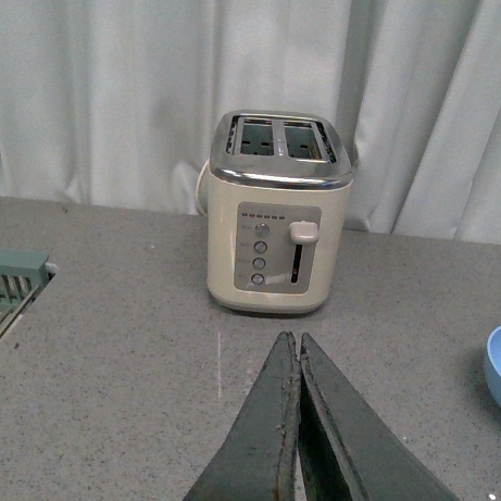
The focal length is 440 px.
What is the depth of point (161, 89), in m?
0.630
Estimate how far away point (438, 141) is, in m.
0.612
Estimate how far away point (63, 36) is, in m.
0.620
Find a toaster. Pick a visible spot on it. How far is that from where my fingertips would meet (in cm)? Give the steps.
Where the fingertips would meet: at (292, 346), depth: about 10.2 cm
Toaster: at (282, 174), depth: about 42.1 cm
Forward = object depth - fingertip depth = 42.1 - 10.2 = 31.9 cm
Right of the fingertips: about 2.2 cm
Down from the fingertips: about -10.8 cm
Total distance = sqrt(forward^2 + right^2 + down^2) = sqrt(31.9^2 + 2.2^2 + (-10.8)^2) = 33.8 cm
